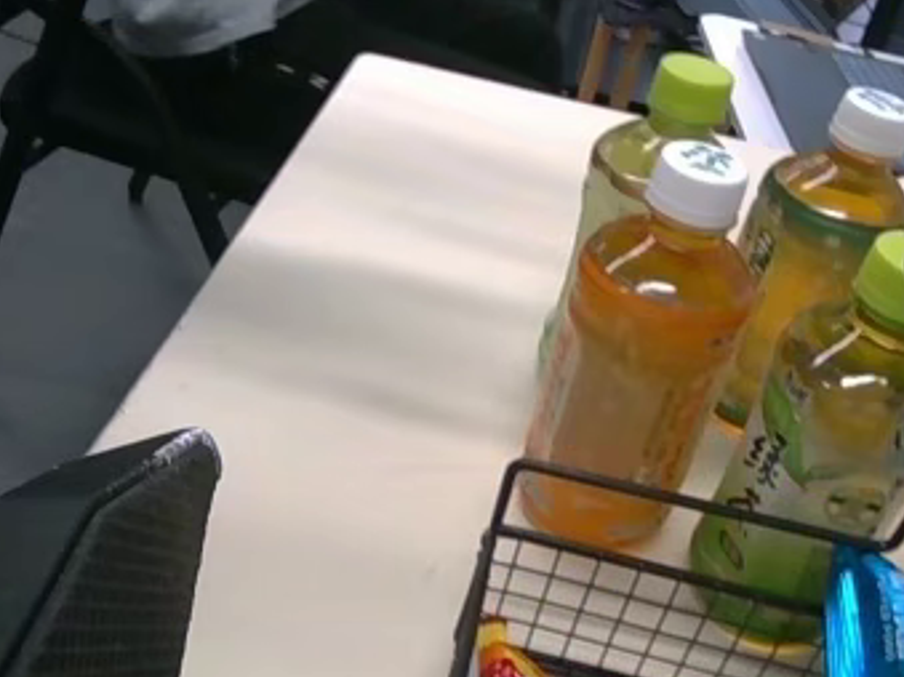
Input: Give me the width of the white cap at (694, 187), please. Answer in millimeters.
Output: 28 millimeters.
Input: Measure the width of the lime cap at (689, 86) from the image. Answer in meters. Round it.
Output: 0.03 meters.
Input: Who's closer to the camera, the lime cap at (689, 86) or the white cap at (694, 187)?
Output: The white cap.
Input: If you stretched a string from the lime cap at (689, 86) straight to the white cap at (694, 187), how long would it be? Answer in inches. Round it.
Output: 3 inches.
